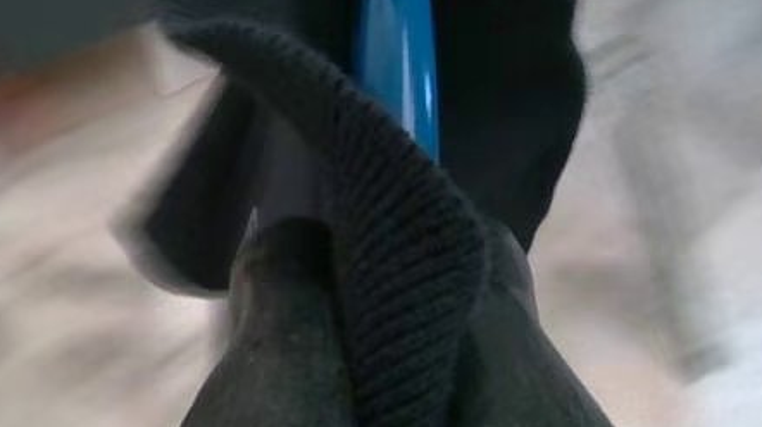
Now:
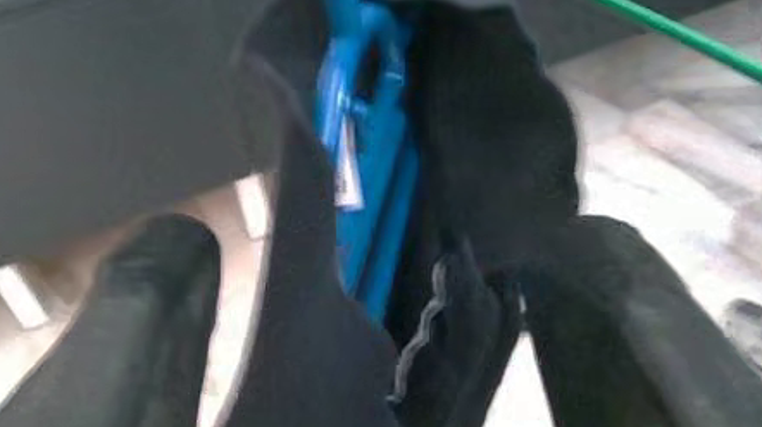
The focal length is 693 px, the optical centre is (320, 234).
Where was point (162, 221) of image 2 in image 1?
on the gripper
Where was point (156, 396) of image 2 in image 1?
on the gripper
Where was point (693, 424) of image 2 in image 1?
on the gripper
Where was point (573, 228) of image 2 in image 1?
on the gripper
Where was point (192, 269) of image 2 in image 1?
on the gripper
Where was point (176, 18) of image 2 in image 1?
out of view
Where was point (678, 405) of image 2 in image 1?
on the gripper
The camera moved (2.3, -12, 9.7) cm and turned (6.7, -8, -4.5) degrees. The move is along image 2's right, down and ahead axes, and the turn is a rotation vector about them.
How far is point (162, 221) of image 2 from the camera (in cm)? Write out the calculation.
Match in image 1: it moves with the camera, so can't triangulate
Estimated depth ≈ 10.1 cm
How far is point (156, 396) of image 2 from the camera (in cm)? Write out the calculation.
Match in image 1: it moves with the camera, so can't triangulate
Estimated depth ≈ 6.5 cm
